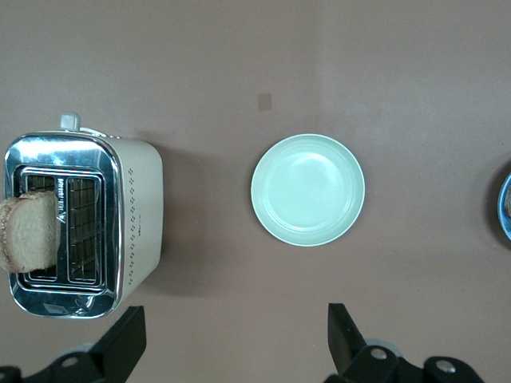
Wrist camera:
Where would you grab the steel toaster, its left or right side, to pull it out toward the nearest side edge of the image?
A: left B: right
Answer:
A
To centre the steel toaster in the photo, should the camera be panned right or left?
A: left B: right
Answer:
A
